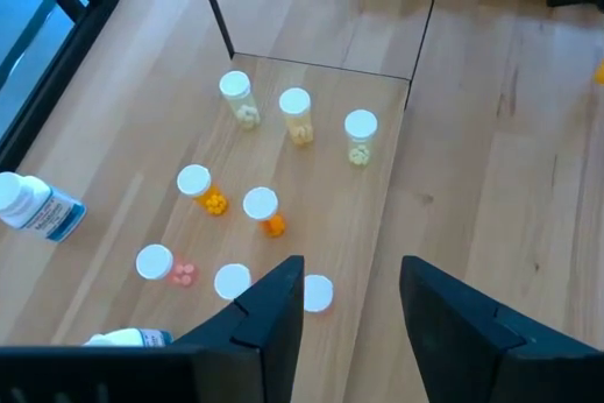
- the white cap at pixel (154, 262) L/R: left
- lateral move to align with the white bottle at pixel (35, 209) (centimetres): left: 29
- tool tip to the white cap at pixel (154, 262) along axis (centimetres): 16
- end effector to the white bottle at pixel (35, 209) axial (centimetres): 25
